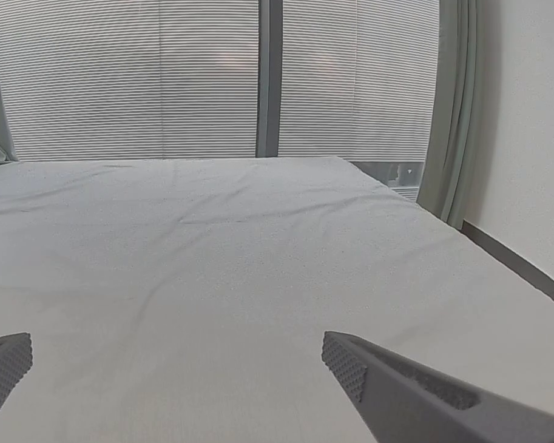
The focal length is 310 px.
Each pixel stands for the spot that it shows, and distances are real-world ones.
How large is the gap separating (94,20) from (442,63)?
1733 mm

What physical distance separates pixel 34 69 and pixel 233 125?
3.420 feet

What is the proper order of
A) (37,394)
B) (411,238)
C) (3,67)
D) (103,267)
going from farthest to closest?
(3,67)
(411,238)
(103,267)
(37,394)

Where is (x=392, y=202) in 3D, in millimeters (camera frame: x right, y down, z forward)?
(385, -57, 1068)

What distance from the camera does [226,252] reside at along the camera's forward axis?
68.2 cm

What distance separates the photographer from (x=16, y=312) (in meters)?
0.398

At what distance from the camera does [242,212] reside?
88.7 centimetres

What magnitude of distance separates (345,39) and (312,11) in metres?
0.208

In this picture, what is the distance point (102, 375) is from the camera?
1.161 ft

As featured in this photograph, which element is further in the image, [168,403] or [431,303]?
[431,303]

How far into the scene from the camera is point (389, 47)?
1485mm

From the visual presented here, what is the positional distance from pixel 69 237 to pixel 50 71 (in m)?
1.043

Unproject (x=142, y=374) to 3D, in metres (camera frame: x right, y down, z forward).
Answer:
(-0.163, 0.207, 0.371)

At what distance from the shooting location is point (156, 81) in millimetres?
1312

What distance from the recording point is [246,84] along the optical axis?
146.5cm

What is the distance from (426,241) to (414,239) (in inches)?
1.29

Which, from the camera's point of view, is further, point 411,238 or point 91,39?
point 91,39

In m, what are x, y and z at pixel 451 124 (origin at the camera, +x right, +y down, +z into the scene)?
(0.932, -0.465, 1.576)

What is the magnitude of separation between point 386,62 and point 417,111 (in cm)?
32.3

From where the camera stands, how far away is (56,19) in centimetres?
102.0

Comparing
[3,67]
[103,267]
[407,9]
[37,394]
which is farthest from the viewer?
[407,9]

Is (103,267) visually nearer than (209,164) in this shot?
Yes

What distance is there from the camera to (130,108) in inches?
51.98
